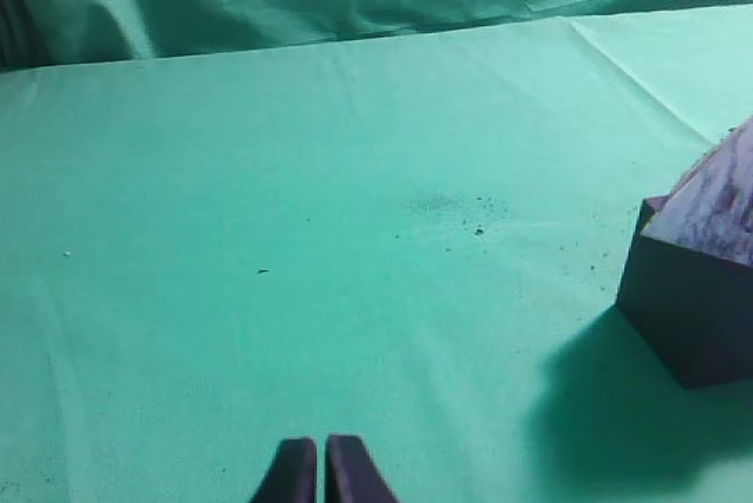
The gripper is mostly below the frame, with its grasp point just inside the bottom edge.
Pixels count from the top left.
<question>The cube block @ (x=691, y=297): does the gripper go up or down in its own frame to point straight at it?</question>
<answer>You'd move down.</answer>
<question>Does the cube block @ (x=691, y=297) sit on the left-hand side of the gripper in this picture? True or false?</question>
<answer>False</answer>
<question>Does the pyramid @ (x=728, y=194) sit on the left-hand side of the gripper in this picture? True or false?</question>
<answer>False</answer>
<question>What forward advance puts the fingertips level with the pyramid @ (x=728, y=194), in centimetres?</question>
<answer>I'd say 17.7 centimetres.</answer>
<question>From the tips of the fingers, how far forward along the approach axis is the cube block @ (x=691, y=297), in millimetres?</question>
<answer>The cube block @ (x=691, y=297) is 175 millimetres ahead.</answer>
